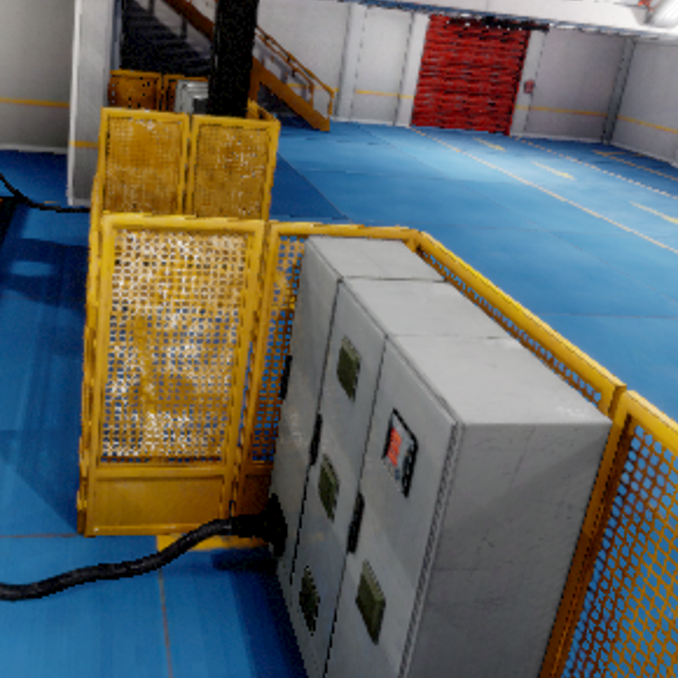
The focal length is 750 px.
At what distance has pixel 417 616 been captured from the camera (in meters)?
3.13

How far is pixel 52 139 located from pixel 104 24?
4833mm

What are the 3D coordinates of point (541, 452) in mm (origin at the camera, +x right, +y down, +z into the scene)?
(711, 383, 2923)

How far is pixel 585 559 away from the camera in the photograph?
3.36 m

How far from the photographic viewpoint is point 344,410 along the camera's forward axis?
383 centimetres

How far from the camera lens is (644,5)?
13.5 meters

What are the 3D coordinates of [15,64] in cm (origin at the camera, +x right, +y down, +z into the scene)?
(-654, -555, 1380)

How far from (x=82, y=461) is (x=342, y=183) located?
12.0 metres

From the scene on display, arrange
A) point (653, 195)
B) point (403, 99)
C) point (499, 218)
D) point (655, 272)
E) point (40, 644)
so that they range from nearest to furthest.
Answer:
point (40, 644)
point (655, 272)
point (499, 218)
point (653, 195)
point (403, 99)

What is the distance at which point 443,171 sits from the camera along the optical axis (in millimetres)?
18798

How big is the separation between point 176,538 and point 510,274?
7.91 m

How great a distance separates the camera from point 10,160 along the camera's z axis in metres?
13.8

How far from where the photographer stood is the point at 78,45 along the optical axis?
34.7 feet

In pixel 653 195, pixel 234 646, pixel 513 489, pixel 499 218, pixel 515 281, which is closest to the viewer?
pixel 513 489

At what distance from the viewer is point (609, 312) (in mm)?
10919

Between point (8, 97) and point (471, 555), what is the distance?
14.4 metres

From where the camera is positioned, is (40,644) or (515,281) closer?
(40,644)

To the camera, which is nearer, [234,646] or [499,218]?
[234,646]

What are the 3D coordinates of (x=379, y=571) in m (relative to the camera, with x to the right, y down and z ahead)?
(0.15, 0.96, 3.41)

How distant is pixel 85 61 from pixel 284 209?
4.37 m

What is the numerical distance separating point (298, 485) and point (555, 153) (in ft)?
72.4

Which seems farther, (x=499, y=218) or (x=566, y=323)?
(x=499, y=218)

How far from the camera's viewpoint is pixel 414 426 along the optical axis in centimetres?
307
